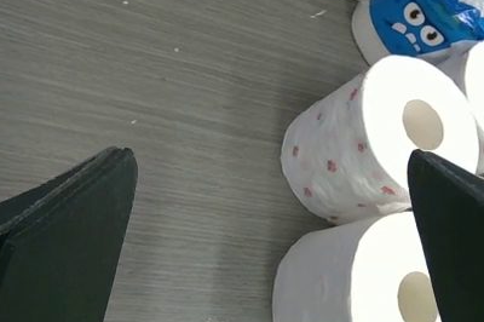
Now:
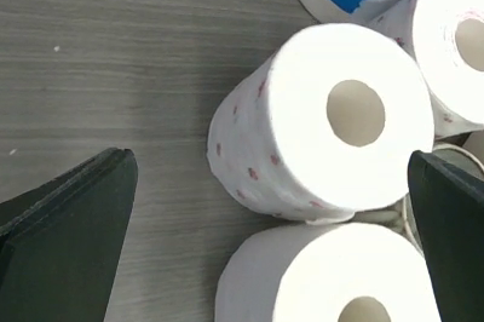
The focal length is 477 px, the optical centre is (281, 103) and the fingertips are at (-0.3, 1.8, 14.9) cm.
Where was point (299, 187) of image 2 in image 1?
[378, 171]
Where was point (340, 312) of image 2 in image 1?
[400, 281]
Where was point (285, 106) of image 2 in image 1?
[373, 107]
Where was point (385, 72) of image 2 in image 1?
[445, 99]
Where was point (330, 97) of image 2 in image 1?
[405, 109]
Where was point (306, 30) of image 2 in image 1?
[389, 58]
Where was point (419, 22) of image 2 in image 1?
[469, 71]
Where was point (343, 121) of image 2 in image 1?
[412, 129]
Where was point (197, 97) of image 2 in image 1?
[277, 110]
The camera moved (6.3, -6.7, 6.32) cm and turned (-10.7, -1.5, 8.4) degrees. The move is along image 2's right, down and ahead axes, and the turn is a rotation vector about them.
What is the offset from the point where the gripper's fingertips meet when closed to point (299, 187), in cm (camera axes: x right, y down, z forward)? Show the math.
Match in image 1: (378, 171)
Lens distortion: small
Without the rotation = (378, 171) rotated by (10.7, 1.5, -8.4) degrees = (393, 66)
Shift in y = 66 − 187 = -121 px
Pixels from centre = 66 − 103 = -37 px
Depth = (focal length × move down − pixels from centre × move ahead) / shift = (477 × (-6.7) − (-37) × 6.32) / (-121) = (-3195.9 − (-233.84)) / (-121) = -2962.06 / (-121) = 24.5 cm
Right of the camera = (x − centre x) × depth / focal length = (299 − 281) × 24.5 / 477 = 0.9 cm
Down from the camera = (y − centre y) × depth / focal length = (187 − 103) × 24.5 / 477 = 4.3 cm
From the fingertips = (right, down, depth) − fingertips = (0.9, 4.3, 24.5) − (-0.3, 1.8, 14.9) = (1.2, 2.5, 9.6) cm
Between the fingers? no
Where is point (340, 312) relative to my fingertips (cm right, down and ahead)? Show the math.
Match in image 1: (400, 281)
Lens distortion: small
Without the rotation = (400, 281) rotated by (10.7, 1.5, -8.4) degrees = (425, 167)
Shift in y = 167 − 312 = -145 px
Pixels from centre = 167 − 103 = 64 px
Depth = (focal length × move down − pixels from centre × move ahead) / shift = (477 × (-6.7) − 64 × 6.32) / (-145) = (-3195.9 − 404.48) / (-145) = -3600.38 / (-145) = 24.8 cm
Right of the camera = (x − centre x) × depth / focal length = (340 − 281) × 24.8 / 477 = 3.1 cm
Down from the camera = (y − centre y) × depth / focal length = (312 − 103) × 24.8 / 477 = 10.9 cm
From the fingertips = (right, down, depth) − fingertips = (3.1, 10.9, 24.8) − (-0.3, 1.8, 14.9) = (3.4, 9.1, 9.9) cm
Between the fingers? no
